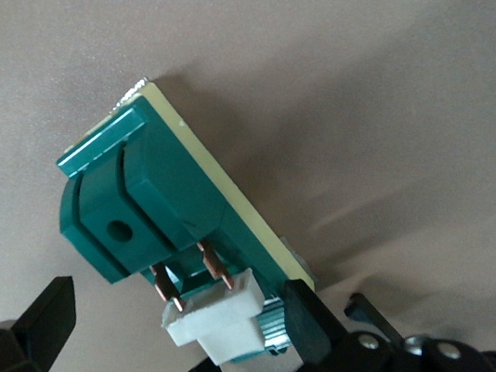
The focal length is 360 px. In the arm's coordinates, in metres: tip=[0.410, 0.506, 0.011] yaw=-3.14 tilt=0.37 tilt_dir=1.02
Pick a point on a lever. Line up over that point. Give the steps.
Lever: at (221, 321)
Going straight down, the gripper lands at: (187, 262)
Offset right in the picture ≈ 0.023 m
Offset up in the picture ≈ 0.013 m (as if seen from straight overhead; perspective puts the point's pixel below the landing spot)
Picture right, in the arm's axes = (cos(yaw), sin(yaw)) = (cos(-3.14), sin(-3.14)) = (-1.000, -0.002)
Picture up, in the arm's axes = (-sin(yaw), cos(yaw)) = (0.002, -1.000)
Move = offset right × picture right + offset up × picture up = 0.023 × (-1.000, -0.002) + 0.013 × (0.002, -1.000) = (-0.023, -0.013) m
Goal = tip + move = (0.410, 0.506) + (-0.023, -0.013) = (0.387, 0.493) m
Distance to move = √((-0.023)² + (-0.013)²) = 0.026 m
Lined up before moving (within 0.02 m)? 0.026 ≥ 0.02, so no
